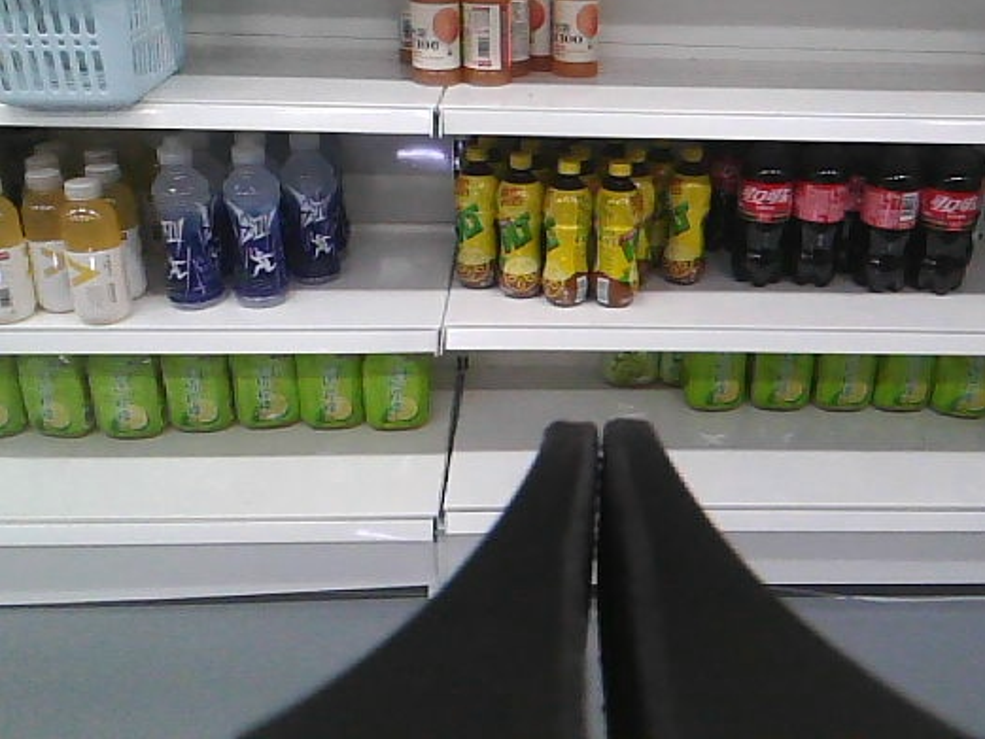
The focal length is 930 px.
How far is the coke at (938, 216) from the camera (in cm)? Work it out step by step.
Real size ≈ 7.3 cm
Edges: (919, 213), (974, 224)
Size in the image = sqrt((974 - 919)^2 + (224 - 213)^2) = 56 px
Distance from the camera = focal length * real size / size in the image = 930 * 7.3 / 56 = 121.2 cm
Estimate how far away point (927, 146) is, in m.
1.17
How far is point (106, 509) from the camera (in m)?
1.28
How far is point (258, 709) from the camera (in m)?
1.18
